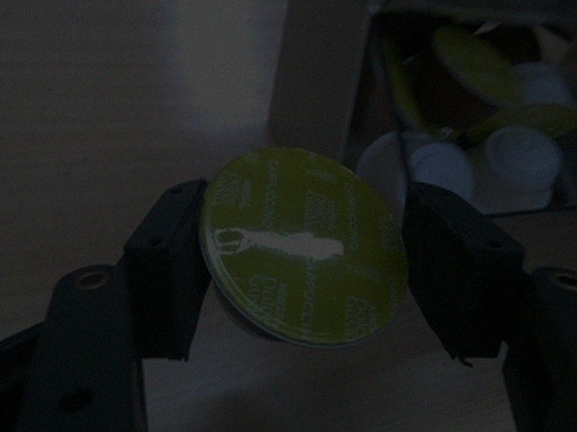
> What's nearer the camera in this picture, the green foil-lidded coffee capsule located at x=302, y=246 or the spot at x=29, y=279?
the green foil-lidded coffee capsule located at x=302, y=246
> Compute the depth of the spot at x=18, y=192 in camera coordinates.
approx. 21.6 centimetres
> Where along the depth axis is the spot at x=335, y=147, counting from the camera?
approx. 19.6 centimetres
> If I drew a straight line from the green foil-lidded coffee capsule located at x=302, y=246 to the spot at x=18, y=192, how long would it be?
approx. 20.6 centimetres
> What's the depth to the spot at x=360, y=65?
approx. 16.8 centimetres
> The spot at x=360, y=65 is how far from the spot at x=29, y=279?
approx. 18.2 centimetres
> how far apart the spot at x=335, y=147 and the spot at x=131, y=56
approx. 22.3 centimetres
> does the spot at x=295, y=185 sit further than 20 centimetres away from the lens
no
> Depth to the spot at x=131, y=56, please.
approx. 32.4 centimetres
